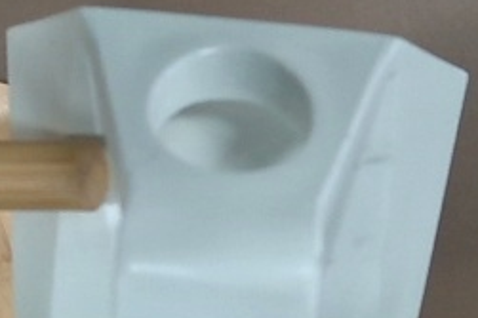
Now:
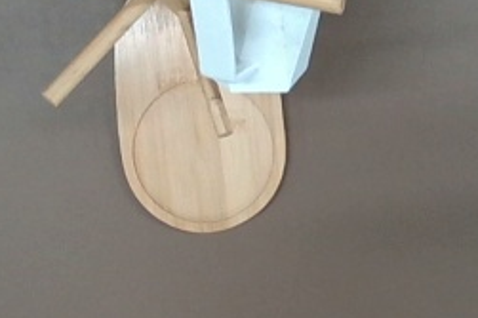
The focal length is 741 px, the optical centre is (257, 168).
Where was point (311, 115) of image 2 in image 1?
hidden
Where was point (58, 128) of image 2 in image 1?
out of view
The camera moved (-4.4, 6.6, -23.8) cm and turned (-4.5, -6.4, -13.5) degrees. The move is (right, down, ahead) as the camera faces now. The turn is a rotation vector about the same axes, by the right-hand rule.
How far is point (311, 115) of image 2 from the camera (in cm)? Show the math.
Same point in image 1: hidden, so can't triangulate
Estimated depth ≈ 62.7 cm
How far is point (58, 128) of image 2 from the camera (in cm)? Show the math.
Same point in image 1: out of view, so can't triangulate
Estimated depth ≈ 62.1 cm
